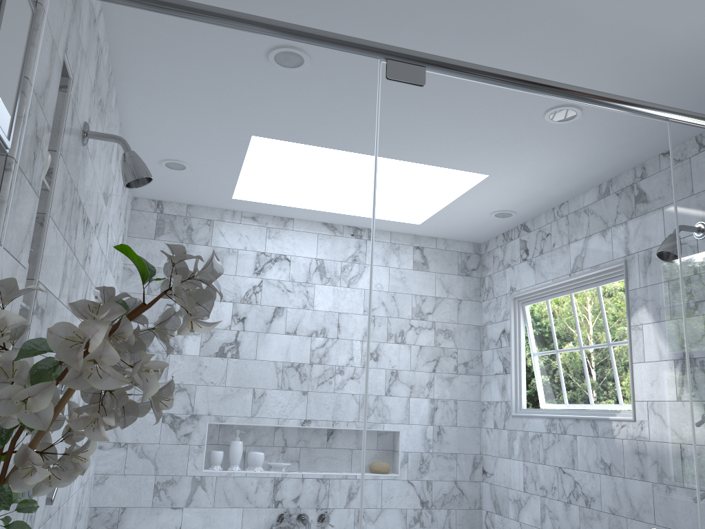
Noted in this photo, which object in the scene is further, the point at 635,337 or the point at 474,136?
the point at 474,136

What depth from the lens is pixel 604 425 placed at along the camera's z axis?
15.0 ft

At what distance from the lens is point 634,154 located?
18.6ft

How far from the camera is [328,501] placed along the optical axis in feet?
16.2

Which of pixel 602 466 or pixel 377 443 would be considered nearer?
pixel 602 466

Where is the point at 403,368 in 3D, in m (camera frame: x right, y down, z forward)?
(0.47, 0.98, 5.71)

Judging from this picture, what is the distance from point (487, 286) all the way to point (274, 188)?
8.03 feet

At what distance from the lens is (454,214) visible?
20.5 feet

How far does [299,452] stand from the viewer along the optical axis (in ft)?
17.3

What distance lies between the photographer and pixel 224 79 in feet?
18.7

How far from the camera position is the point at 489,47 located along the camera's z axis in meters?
1.96

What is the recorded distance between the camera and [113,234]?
18.6 feet

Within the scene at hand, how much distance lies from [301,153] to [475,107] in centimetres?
200

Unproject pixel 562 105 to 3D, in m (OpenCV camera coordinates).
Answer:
(1.92, -1.46, 5.58)

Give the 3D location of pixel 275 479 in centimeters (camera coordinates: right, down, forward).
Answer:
(-63, 177, 503)

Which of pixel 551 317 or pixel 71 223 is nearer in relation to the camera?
pixel 71 223

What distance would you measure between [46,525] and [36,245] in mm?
1924

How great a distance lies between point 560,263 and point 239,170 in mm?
3244

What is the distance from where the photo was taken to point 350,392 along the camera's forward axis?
5532mm

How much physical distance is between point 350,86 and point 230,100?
1135 millimetres

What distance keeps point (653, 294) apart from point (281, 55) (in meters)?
3.85

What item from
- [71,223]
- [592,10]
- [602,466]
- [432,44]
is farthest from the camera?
[71,223]

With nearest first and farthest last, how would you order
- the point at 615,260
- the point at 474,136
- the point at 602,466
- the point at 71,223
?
the point at 602,466 < the point at 71,223 < the point at 615,260 < the point at 474,136
